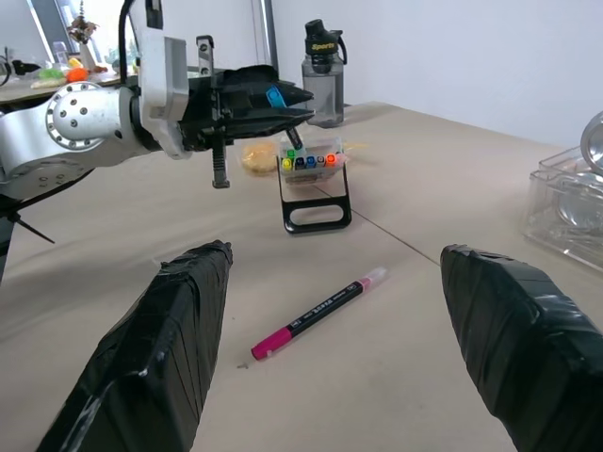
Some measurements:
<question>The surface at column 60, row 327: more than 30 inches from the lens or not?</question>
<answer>Nope.</answer>
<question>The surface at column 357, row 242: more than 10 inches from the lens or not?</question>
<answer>Yep.</answer>
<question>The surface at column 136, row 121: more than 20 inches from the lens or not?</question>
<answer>Nope.</answer>
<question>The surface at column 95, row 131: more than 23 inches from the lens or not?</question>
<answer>Nope.</answer>
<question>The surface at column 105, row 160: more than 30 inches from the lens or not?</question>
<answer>Nope.</answer>
